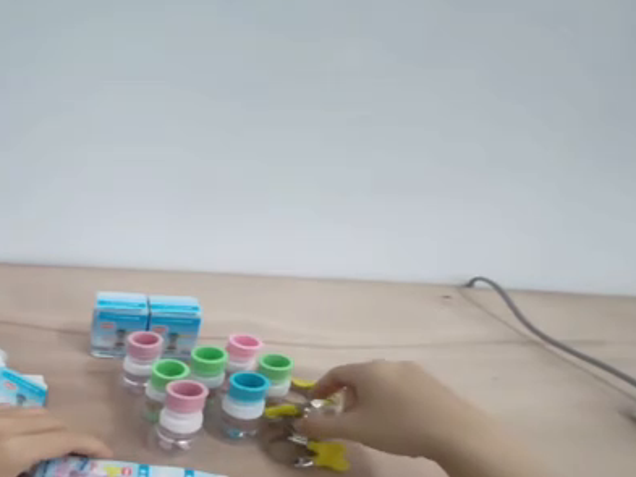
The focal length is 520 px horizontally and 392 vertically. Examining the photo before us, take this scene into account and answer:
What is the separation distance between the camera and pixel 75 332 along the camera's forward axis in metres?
0.466

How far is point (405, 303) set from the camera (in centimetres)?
74.9

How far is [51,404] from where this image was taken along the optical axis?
348 mm

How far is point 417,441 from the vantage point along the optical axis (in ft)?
0.973

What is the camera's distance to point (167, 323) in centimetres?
43.3

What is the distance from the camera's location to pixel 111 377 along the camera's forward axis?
1.339 feet

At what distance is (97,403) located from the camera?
0.365 metres

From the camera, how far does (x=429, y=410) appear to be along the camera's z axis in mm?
303

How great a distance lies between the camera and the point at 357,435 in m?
0.324

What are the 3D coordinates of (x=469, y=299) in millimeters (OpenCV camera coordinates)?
(188, 112, 804)

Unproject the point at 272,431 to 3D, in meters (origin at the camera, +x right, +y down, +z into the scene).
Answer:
(-0.026, 0.187, 0.378)
